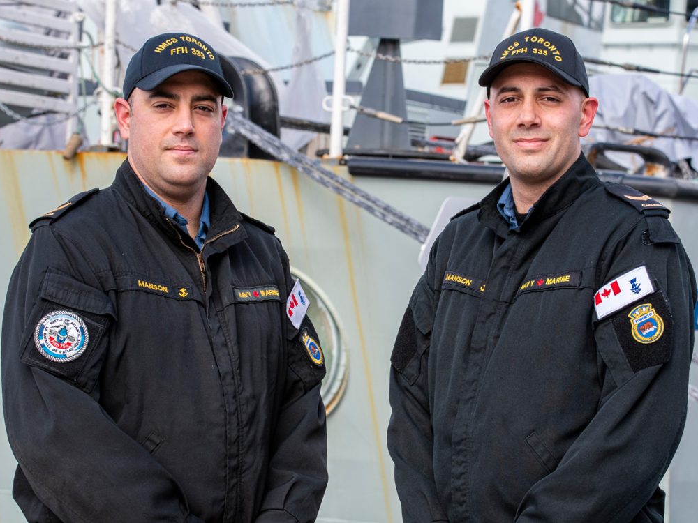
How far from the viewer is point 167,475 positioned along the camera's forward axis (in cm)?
196

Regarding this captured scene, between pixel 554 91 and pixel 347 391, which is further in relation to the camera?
pixel 347 391

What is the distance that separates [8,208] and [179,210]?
2389 mm

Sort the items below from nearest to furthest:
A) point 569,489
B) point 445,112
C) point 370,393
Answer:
point 569,489
point 370,393
point 445,112

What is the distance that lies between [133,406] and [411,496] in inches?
27.1

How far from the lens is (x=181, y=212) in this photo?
2226 millimetres

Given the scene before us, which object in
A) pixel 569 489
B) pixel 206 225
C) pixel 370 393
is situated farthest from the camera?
pixel 370 393

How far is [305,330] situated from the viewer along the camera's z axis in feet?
7.82

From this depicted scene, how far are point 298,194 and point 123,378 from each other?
7.25 feet

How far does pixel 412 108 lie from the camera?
309 inches

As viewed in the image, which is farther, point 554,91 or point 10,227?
point 10,227

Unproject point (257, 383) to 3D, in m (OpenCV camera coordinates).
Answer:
(-0.21, 0.28, 2.13)

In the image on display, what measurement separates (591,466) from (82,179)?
3.06 m

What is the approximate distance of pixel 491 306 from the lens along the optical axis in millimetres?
2109

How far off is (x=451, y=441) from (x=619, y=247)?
57cm

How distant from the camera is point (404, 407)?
91.0 inches

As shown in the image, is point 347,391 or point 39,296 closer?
point 39,296

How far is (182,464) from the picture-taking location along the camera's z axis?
202 centimetres

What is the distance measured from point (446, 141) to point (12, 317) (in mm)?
4894

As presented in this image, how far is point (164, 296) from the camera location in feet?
6.79

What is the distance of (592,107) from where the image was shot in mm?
2186

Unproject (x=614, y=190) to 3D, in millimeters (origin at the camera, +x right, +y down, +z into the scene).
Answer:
(601, -162, 2087)

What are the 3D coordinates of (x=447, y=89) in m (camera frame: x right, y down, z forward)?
(0.97, -1.70, 9.09)
